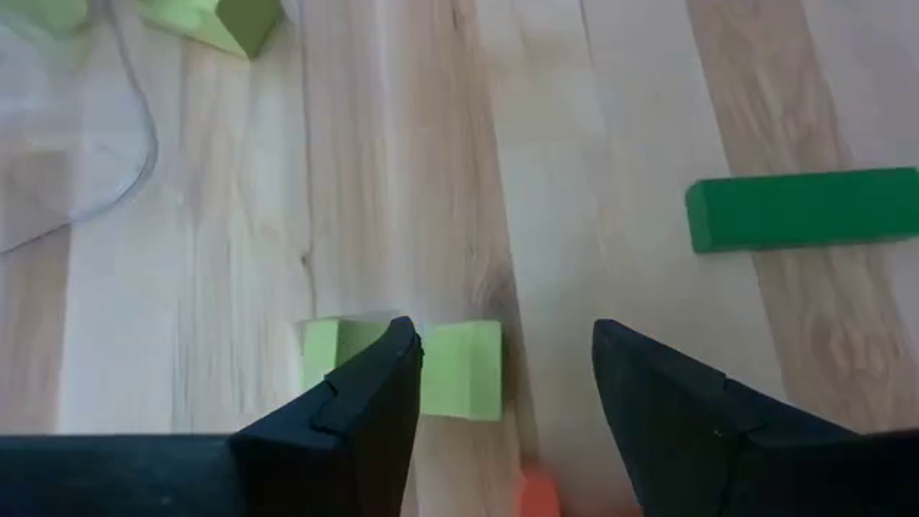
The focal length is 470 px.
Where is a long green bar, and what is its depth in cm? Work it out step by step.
Pixel: (796, 210)
Endpoints: (801, 174), (805, 245)
Size in the image = sqrt((805 - 801)^2 + (245 - 174)^2) = 71 px
Physical size: about 2.6 cm
Distance = focal length * physical size / size in the image = 470 * 2.6 / 71 = 17.2 cm
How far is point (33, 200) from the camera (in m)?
0.19
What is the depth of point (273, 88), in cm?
19.6
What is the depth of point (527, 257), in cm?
17.4
